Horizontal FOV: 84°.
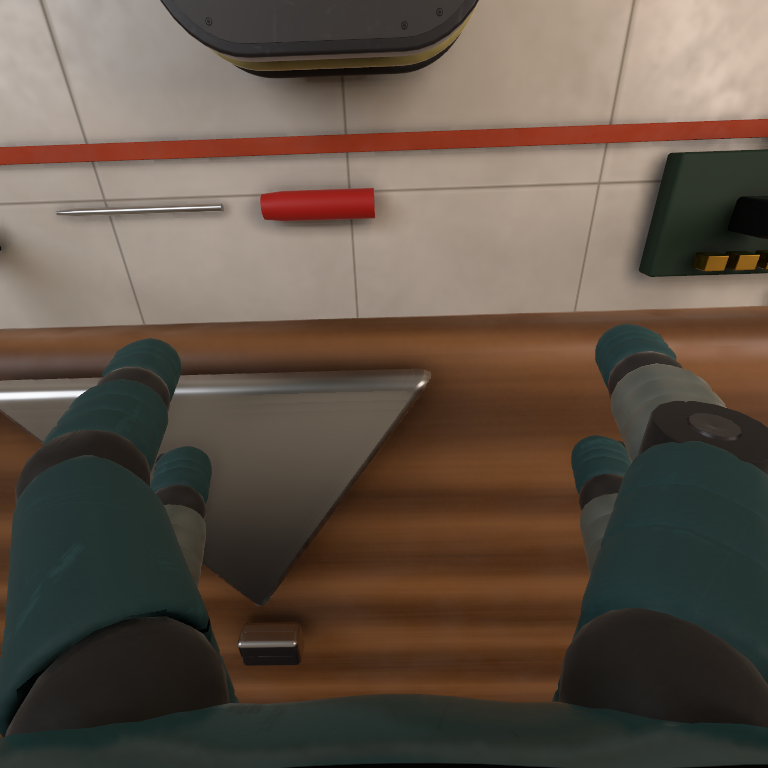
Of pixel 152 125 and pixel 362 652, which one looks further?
pixel 152 125

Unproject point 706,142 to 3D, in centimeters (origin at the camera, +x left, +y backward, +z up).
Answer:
(-61.9, -81.0, 46.3)

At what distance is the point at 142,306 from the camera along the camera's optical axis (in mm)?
966

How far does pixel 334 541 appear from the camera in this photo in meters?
0.219

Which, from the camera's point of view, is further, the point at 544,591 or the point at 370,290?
the point at 370,290

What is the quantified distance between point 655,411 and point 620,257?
99.9 cm

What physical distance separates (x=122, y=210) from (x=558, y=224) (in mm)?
894

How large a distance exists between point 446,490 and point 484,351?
2.85 inches

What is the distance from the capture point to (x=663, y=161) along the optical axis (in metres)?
0.826

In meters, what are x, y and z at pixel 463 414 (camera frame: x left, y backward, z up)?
(-0.034, -0.182, -0.013)

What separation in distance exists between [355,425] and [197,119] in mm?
878

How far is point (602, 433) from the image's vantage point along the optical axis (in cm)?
18.6

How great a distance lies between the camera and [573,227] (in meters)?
0.884

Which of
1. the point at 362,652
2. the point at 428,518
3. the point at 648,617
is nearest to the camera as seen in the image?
the point at 648,617

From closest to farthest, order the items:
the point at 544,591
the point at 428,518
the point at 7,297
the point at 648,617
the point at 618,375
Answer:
the point at 648,617 → the point at 618,375 → the point at 428,518 → the point at 544,591 → the point at 7,297

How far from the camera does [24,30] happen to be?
0.730m

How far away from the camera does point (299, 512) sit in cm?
18.9

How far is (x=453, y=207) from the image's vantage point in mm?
865

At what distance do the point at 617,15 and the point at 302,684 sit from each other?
1042 millimetres

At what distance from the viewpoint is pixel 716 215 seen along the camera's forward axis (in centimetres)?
82.6

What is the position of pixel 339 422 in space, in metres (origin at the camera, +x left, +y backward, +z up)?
(0.017, -0.166, -0.015)

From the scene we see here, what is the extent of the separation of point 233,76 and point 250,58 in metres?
0.256

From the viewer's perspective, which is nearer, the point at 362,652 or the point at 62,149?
the point at 362,652
